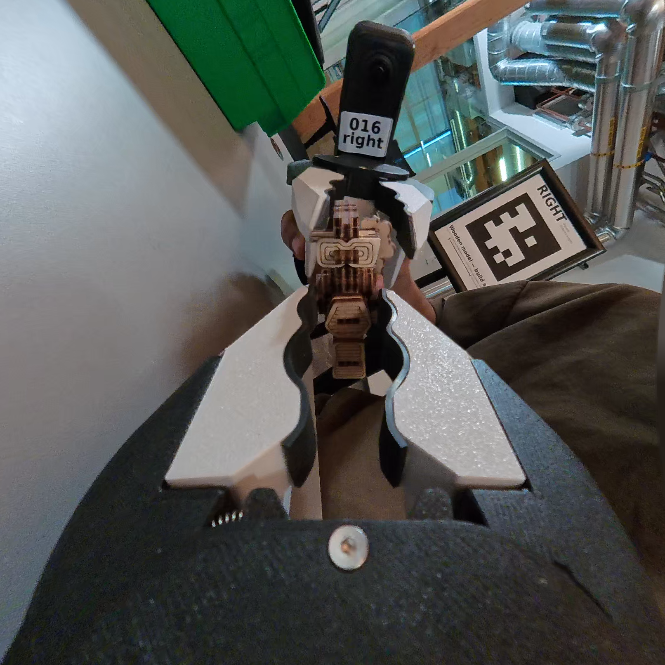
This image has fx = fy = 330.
I need to know which of the surface at (257, 188) and the wooden model at (345, 293) is farther from the camera. Reply in plain English.
Answer:
The surface at (257, 188) sits farther back.
So how far is the wooden model at (345, 293) from the green bin at (223, 10)? Reply in plain English.
Answer:
294 mm
Estimate how far from the lens the green bin at (223, 10) is. Reply in plain English.
Answer:
Around 266 mm.
Can you tell me which is farther away, the surface at (501, 183) or the surface at (18, 344)? Reply in plain English.
Answer:
Looks like the surface at (501, 183).
Tell me: the surface at (647, 221) or the surface at (87, 330), which is nearer the camera? Reply in plain English.
Answer:
Looks like the surface at (87, 330).
Would the surface at (180, 115) be farther from the viewpoint than the surface at (642, 197)? True or false?
Answer:
False.
